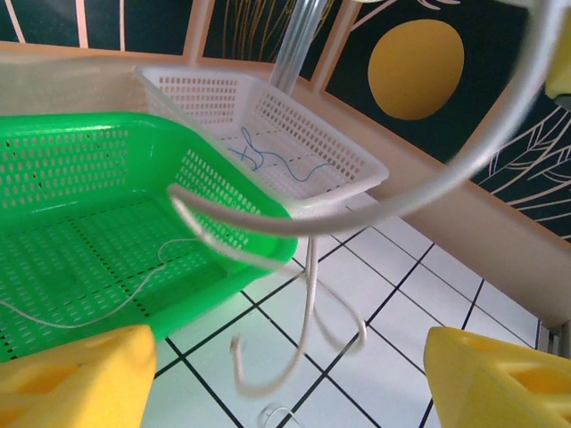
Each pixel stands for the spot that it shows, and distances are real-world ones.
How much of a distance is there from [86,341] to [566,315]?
0.764 m

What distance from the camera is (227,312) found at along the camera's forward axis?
1.204 feet

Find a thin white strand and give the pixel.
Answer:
[143,284]

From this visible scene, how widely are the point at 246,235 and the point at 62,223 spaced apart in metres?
0.195

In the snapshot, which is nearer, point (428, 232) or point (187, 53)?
point (187, 53)

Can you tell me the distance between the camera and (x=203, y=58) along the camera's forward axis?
0.633 metres

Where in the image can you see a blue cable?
[259, 155]

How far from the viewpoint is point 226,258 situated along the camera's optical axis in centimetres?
40.9

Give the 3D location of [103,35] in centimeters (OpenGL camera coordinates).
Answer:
(-25.0, 25.0, -48.3)

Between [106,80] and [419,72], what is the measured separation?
0.536 meters

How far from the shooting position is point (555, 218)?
1.909 ft

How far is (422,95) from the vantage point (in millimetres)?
659

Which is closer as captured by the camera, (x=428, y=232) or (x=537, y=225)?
(x=537, y=225)

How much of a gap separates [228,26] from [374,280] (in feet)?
1.659

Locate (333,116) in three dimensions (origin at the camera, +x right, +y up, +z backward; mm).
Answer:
(109, 220, -778)

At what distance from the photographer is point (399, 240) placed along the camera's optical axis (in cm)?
60.9

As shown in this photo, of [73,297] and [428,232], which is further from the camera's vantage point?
[428,232]

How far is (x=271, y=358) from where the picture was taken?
0.344 metres

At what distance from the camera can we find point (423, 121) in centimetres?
67.0
